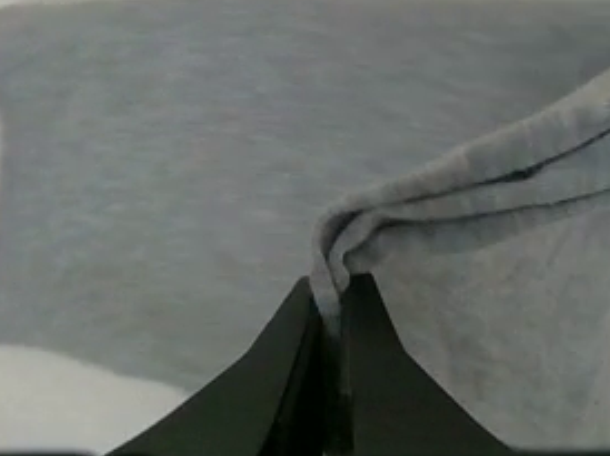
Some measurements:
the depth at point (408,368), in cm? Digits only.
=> 10.3
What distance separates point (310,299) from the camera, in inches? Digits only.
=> 5.3
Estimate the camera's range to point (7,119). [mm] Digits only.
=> 420
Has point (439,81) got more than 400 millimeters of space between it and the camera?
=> no
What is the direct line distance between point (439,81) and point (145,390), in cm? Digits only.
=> 17.6
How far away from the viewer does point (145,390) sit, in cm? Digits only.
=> 37.3
